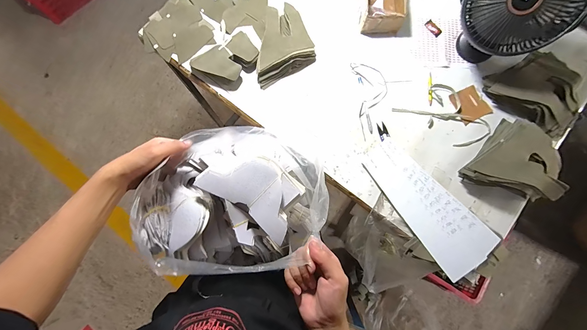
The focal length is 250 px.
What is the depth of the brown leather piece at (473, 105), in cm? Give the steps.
Edge pixels: (455, 112), (483, 99)
Actual size ≈ 7.5 cm
Size in pixels = √((483 - 455)² + (112 - 99)²) = 31 px
Distance = focal length × actual size / size in pixels = 250 × 7.5 / 31 = 60.5 cm
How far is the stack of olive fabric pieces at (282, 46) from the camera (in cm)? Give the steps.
Edge pixels: (284, 2), (284, 77)
Actual size ≈ 19.1 cm
Size in pixels = 77 - 2 = 75 px
Distance = focal length × actual size / size in pixels = 250 × 19.1 / 75 = 63.7 cm
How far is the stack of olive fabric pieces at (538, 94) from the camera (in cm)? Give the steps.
Edge pixels: (482, 77), (571, 125)
Actual size ≈ 23.2 cm
Size in pixels = √((571 - 482)² + (125 - 77)²) = 101 px
Distance = focal length × actual size / size in pixels = 250 × 23.2 / 101 = 57.4 cm
